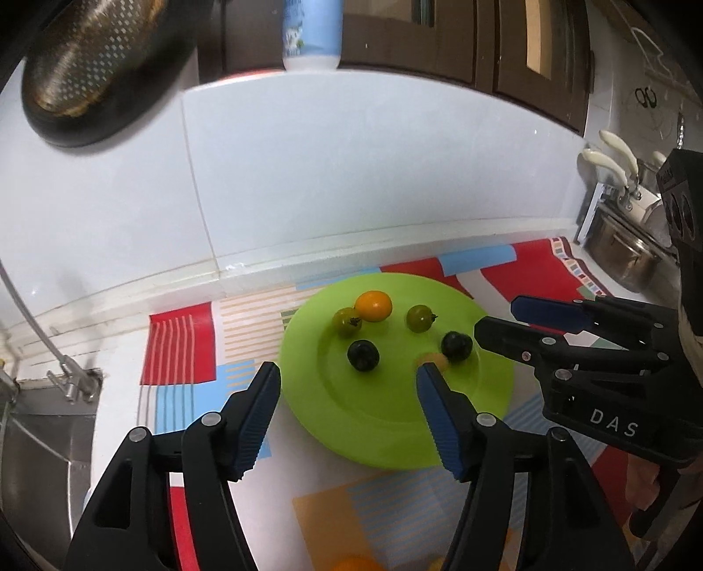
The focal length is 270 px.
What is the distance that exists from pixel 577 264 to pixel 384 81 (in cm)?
47.8

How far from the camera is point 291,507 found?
0.149m

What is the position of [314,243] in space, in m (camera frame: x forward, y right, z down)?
(0.305, -0.039, -0.063)

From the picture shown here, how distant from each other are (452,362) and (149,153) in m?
0.352

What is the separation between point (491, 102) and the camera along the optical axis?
0.236m

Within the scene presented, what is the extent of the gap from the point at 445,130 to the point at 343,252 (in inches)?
7.59

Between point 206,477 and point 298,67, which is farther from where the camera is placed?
point 298,67

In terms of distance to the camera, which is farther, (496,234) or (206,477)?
(496,234)

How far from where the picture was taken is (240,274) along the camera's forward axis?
0.284 m

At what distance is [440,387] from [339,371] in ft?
0.495

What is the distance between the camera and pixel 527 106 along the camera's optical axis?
0.995 feet

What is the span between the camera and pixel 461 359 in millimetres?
231

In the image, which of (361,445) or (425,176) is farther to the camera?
(425,176)

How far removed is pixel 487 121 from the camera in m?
0.253

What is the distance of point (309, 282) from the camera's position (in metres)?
0.309

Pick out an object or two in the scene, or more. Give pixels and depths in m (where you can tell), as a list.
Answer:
- steel pot [624, 259]
- blurred tan fruit [436, 361]
- orange fruit [352, 563]
- lime-green plate [387, 431]: 0.189 m

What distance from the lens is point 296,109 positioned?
201mm

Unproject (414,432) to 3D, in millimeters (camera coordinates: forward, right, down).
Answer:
(187, 51, 105)
